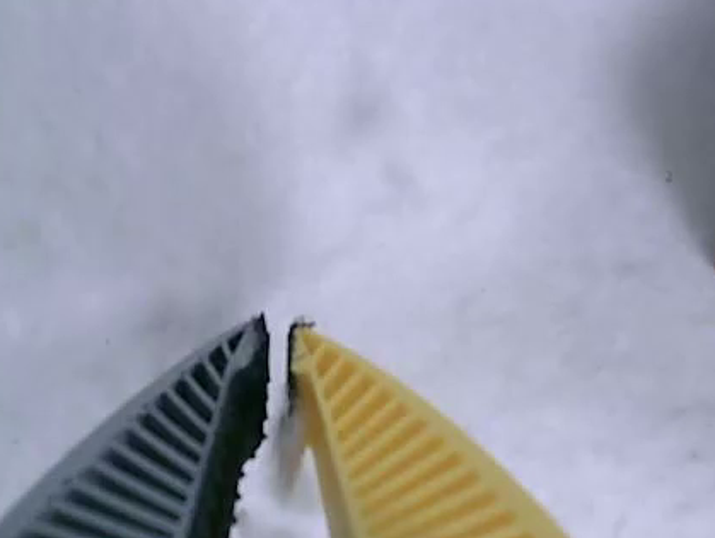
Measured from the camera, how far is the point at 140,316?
5.35 inches

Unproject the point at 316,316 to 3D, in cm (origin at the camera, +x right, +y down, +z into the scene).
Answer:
(-0.7, 0.9, 14.0)

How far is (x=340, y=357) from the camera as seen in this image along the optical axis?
0.117 m

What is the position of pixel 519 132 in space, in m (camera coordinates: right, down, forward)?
(0.029, -0.025, 0.139)

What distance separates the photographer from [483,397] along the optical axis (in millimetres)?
146

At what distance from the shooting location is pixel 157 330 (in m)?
0.137

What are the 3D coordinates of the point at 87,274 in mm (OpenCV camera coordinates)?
(-47, 1, 134)

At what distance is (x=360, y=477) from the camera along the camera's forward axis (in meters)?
0.096

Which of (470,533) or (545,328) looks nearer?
(470,533)

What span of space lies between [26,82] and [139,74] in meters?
0.019

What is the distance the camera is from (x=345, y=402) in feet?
0.358

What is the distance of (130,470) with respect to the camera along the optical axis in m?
0.093

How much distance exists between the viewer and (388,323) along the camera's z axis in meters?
0.141

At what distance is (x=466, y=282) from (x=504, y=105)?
0.033m

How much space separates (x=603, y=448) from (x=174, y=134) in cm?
9.9

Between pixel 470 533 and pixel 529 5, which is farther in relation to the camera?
pixel 529 5

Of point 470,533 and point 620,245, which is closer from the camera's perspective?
point 470,533

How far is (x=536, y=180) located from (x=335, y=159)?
37 mm

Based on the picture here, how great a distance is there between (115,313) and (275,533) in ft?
0.165

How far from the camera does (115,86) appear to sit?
0.129 m

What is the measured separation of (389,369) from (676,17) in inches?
3.23
